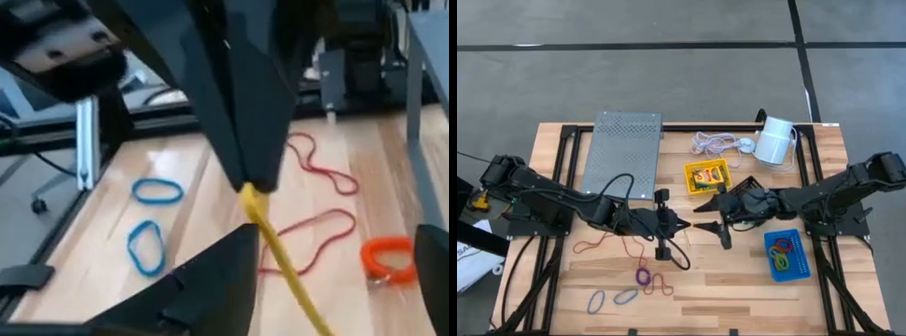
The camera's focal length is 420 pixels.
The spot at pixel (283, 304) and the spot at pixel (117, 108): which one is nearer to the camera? the spot at pixel (283, 304)
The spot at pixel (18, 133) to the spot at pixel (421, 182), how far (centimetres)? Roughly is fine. approx. 61 centimetres
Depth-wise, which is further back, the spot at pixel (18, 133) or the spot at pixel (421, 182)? the spot at pixel (18, 133)
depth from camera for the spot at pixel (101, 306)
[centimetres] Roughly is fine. approx. 39 centimetres
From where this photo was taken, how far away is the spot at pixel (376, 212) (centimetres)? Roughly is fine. approx. 39 centimetres
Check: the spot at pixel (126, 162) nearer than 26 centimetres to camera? no
